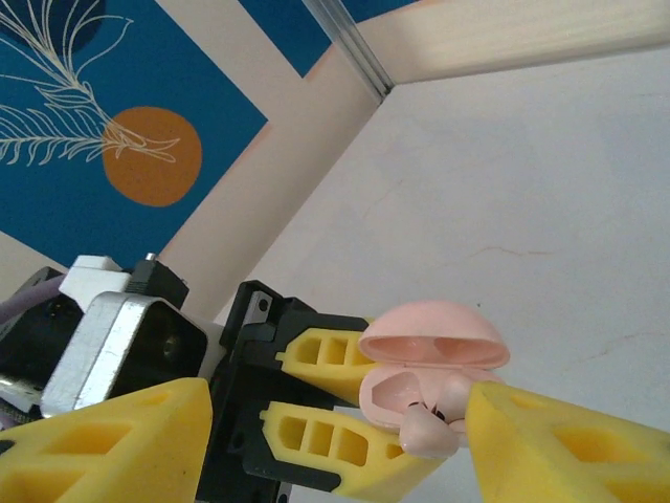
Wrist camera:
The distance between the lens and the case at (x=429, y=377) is 5.2 in.
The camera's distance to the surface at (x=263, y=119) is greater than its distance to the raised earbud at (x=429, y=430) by 25.6 in.
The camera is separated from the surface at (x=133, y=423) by 2.7 in.
